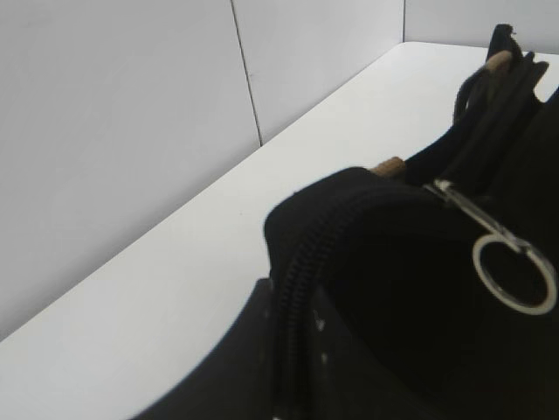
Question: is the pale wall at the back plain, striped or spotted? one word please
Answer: plain

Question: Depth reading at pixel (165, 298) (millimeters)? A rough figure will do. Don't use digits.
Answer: Three hundred ninety millimetres.

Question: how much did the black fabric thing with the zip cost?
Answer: i can't tell its price from a photo.

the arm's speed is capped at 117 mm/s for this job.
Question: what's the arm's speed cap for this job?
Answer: 117 mm/s

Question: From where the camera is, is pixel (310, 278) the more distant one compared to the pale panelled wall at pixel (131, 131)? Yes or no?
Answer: No.

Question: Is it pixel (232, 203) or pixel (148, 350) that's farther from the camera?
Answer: Pixel (232, 203).

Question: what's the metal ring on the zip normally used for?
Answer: it's for gripping so you can pull the zip open or closed.

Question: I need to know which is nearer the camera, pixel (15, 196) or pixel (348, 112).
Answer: Pixel (15, 196).

